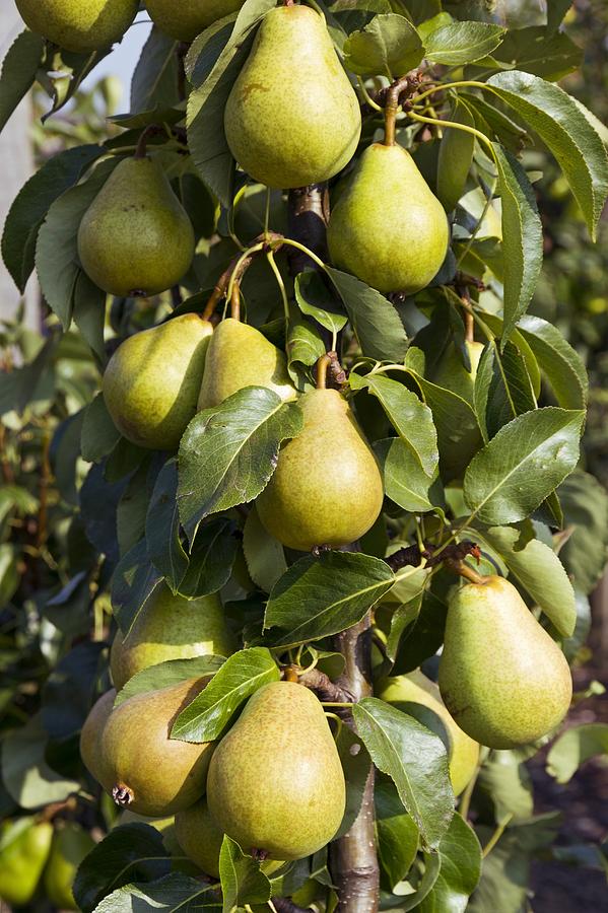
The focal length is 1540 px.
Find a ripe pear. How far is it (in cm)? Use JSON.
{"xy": [278, 775], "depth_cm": 81.1}
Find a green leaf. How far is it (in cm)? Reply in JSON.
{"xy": [517, 238], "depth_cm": 88.7}
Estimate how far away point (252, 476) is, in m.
0.837
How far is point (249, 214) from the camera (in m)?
1.116
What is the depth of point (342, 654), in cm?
94.5
